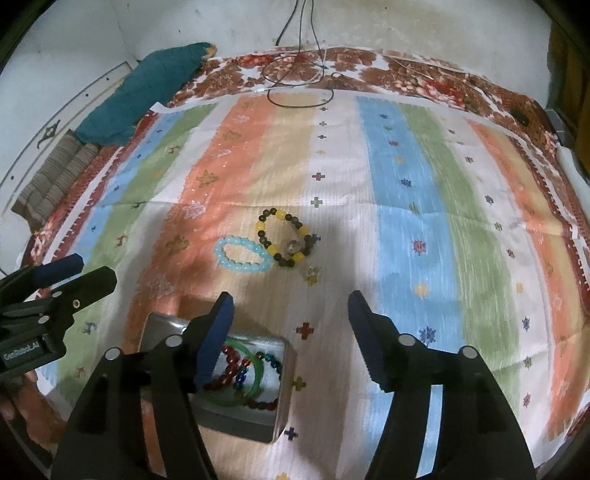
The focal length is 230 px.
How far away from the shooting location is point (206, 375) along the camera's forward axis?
7.1 cm

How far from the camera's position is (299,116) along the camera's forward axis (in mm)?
438

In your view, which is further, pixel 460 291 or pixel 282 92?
pixel 282 92

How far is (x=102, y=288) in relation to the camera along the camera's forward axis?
98mm

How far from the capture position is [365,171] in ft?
1.093

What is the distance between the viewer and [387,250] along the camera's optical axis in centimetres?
25.9

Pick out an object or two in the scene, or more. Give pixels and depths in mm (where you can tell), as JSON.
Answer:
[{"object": "metal tin", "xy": [254, 421], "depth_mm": 172}, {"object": "striped cloth", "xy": [406, 222], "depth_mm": 275}, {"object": "green bangle", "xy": [258, 369]}]

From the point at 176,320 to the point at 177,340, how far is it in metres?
0.129

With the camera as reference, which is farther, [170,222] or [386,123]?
[386,123]

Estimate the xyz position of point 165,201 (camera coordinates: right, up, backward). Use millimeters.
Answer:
(-219, 68, -336)

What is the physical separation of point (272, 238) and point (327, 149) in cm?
19.5

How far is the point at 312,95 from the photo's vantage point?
1.629ft

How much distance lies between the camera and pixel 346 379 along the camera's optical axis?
188 millimetres

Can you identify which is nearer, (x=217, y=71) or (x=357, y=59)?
(x=357, y=59)

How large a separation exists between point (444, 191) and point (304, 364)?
325 millimetres

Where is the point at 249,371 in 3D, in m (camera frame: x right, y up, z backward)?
(-0.046, -0.132, -0.202)

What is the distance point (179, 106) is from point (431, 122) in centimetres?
74.2

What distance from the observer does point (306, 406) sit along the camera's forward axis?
7.00 inches
